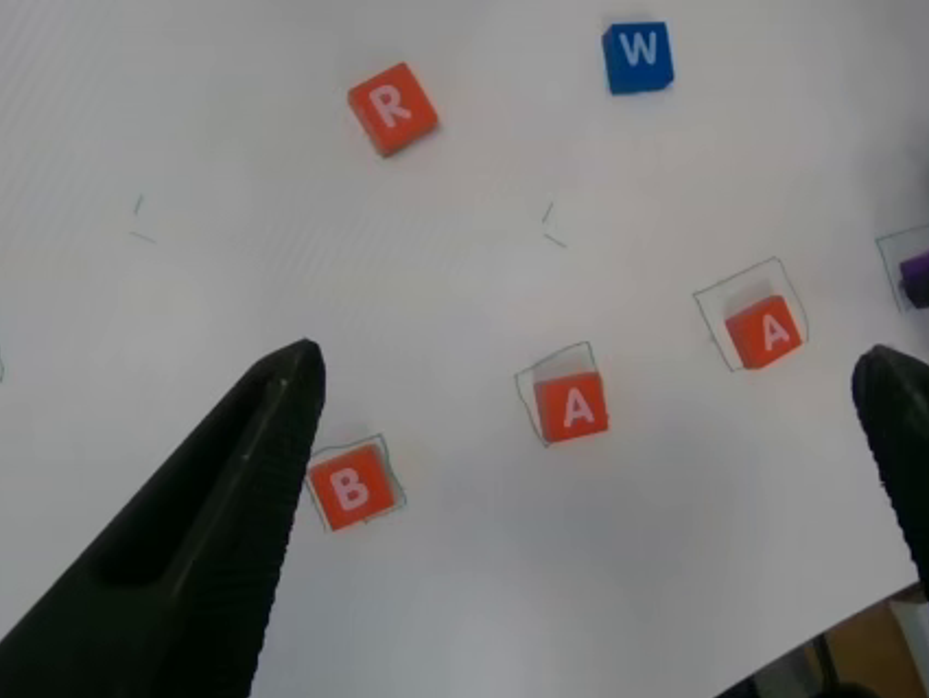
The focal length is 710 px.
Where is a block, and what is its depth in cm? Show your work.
Position in the image: (390, 101)
Edge pixels: (374, 78), (412, 141)
Apparent size = √((412 - 374)² + (141 - 78)²) = 74 px
True size ≈ 3.2 cm
Distance = focal length × true size / apparent size = 710 × 3.2 / 74 = 30.7 cm
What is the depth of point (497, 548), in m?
0.347
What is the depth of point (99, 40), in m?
0.298
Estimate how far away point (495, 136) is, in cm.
34.4
